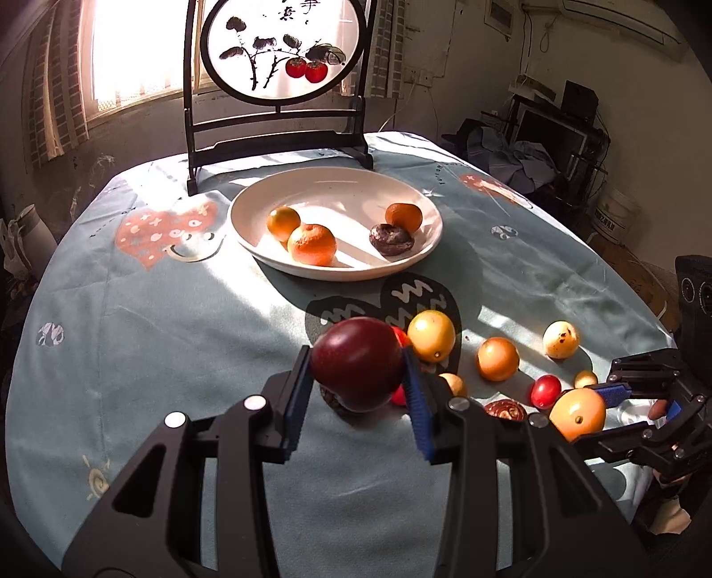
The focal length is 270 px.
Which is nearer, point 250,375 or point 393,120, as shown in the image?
point 250,375

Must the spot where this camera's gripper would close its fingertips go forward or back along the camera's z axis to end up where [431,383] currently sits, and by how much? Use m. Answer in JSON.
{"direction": "back", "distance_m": 0.039}

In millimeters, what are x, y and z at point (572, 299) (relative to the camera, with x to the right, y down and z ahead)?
(285, 23, 277)

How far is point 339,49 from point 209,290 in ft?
1.552

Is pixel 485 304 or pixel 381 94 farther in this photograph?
pixel 381 94

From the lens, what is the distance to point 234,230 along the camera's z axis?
0.255 metres

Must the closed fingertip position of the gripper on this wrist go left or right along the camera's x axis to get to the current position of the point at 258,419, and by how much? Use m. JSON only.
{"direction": "left", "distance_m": 0.029}

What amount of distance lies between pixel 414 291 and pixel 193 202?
13.41 inches

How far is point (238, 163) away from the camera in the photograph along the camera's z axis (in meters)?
0.488

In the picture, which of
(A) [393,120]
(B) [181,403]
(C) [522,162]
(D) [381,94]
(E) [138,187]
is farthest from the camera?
(A) [393,120]

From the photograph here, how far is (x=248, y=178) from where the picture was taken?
1.337 ft

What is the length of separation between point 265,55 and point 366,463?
585mm

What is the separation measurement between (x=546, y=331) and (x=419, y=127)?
4.276 ft

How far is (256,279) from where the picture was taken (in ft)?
0.833

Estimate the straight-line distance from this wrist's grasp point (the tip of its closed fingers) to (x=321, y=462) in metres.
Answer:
0.083

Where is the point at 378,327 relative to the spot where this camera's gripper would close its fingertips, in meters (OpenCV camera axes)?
(0.009, -0.017, -0.024)

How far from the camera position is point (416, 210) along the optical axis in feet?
1.016

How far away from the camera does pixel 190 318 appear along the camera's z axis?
0.208 m

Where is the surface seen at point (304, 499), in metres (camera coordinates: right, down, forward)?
(-0.031, 0.131, 0.124)

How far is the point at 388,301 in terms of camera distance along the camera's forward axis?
10.04 inches

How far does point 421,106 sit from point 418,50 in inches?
12.44

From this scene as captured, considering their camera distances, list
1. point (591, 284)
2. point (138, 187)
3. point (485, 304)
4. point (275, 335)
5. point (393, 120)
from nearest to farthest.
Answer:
point (275, 335) < point (485, 304) < point (591, 284) < point (138, 187) < point (393, 120)

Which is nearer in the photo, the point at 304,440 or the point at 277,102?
the point at 304,440

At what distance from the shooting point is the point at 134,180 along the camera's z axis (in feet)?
1.358

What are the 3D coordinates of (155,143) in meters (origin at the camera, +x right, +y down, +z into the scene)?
(-0.776, -0.536, 0.740)

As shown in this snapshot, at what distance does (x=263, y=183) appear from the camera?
13.89 inches

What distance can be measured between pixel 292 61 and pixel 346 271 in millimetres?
433
